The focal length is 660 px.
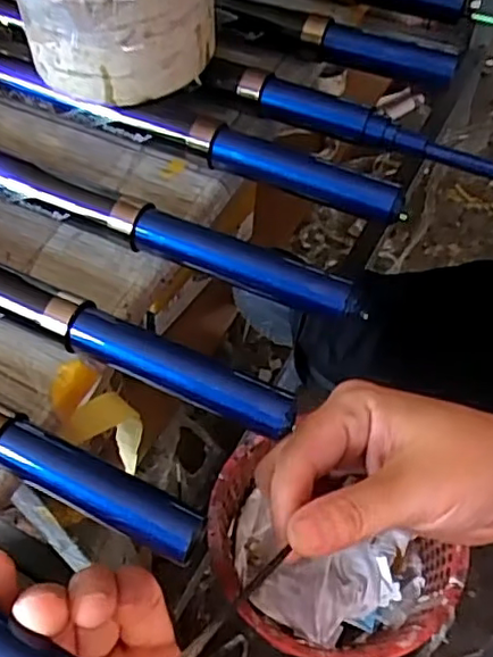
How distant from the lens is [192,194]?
28.1cm

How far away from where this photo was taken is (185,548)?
0.613 feet

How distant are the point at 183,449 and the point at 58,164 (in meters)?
0.816

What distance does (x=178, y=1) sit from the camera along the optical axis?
0.257 m

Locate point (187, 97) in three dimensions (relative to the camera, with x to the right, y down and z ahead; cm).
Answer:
(-2.7, -10.5, 30.5)

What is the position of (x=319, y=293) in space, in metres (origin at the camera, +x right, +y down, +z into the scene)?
(0.025, -0.012, 0.237)

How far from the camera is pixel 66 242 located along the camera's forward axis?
0.872 feet

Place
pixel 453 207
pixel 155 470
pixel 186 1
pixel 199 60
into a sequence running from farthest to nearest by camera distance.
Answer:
1. pixel 453 207
2. pixel 155 470
3. pixel 199 60
4. pixel 186 1

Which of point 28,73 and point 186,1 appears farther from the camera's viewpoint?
point 28,73

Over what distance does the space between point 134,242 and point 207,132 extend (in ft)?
0.192

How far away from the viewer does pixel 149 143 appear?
0.944 ft

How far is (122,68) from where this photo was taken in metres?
0.268

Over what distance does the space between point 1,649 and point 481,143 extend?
1.502m

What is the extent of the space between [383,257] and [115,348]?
110.1 centimetres

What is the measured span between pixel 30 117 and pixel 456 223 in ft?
3.797

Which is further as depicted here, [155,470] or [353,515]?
[155,470]

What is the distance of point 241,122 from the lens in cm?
30.6

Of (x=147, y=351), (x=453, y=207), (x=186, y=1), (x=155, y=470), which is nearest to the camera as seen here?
(x=147, y=351)

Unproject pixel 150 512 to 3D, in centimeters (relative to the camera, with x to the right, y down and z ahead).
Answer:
(-2.8, 5.4, 19.2)

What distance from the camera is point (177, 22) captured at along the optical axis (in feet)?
0.864

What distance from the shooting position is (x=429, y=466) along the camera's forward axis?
24.5 centimetres

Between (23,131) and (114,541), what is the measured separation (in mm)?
314
